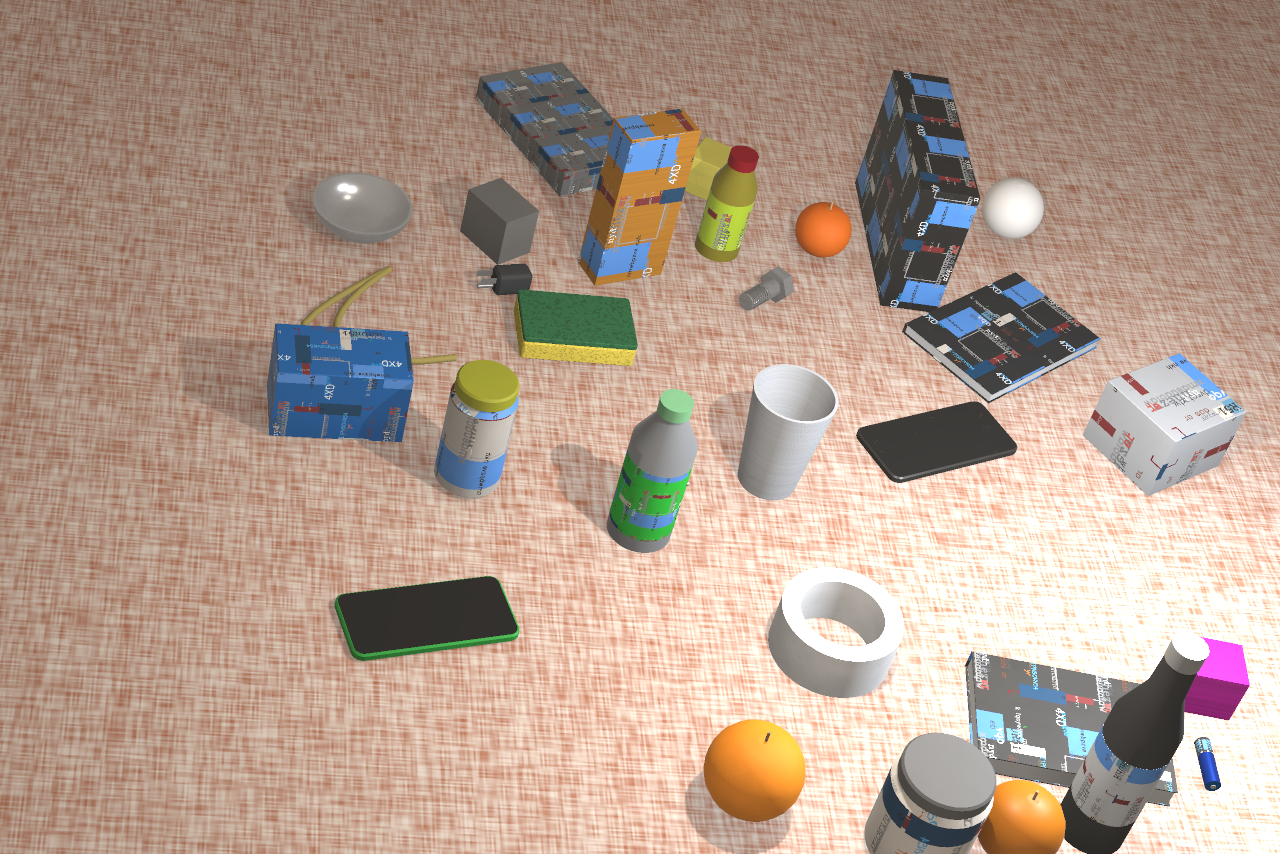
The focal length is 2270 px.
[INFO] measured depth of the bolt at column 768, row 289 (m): 2.33
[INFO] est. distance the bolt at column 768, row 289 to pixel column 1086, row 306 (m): 0.38
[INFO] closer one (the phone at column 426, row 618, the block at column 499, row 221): phone
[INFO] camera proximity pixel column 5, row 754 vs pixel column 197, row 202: pixel column 5, row 754
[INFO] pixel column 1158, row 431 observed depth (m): 2.22
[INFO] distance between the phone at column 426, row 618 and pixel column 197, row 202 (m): 0.59
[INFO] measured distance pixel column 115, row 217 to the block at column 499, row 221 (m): 0.38
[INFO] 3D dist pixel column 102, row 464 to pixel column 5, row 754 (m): 0.33
